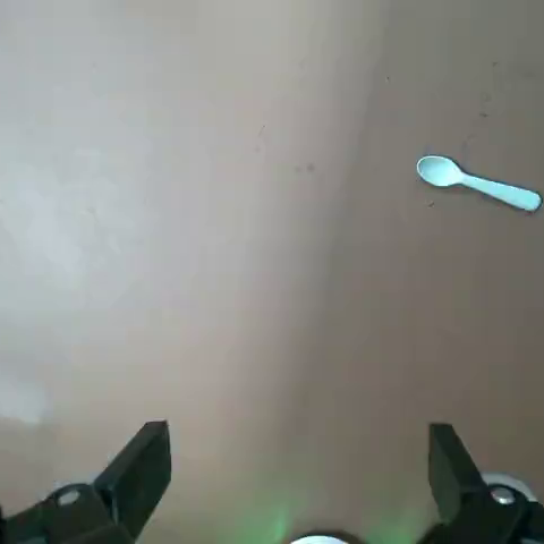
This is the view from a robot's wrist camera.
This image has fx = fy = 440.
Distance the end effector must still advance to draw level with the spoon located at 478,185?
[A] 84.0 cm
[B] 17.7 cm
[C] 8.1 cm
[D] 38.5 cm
D
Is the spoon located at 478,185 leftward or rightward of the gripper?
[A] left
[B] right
B
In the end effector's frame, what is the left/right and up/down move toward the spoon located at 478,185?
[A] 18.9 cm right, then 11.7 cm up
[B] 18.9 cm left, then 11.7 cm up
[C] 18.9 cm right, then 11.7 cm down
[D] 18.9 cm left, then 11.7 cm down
A
